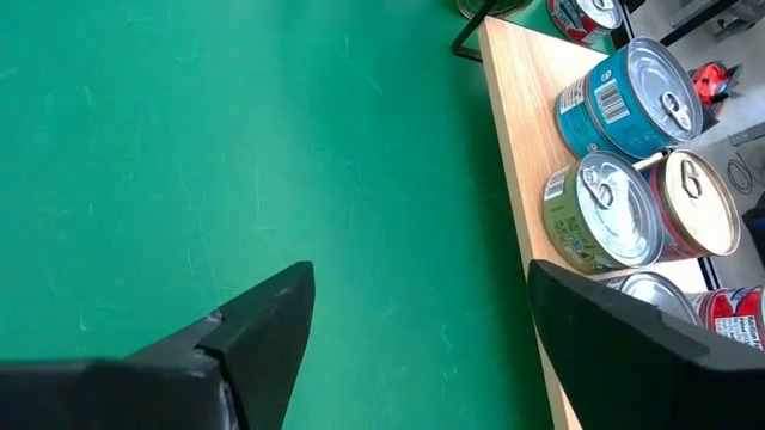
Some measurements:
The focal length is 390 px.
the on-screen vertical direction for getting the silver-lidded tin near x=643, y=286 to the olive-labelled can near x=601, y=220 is up
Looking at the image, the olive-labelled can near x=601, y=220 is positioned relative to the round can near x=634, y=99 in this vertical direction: down.
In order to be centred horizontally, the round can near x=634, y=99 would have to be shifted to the left.
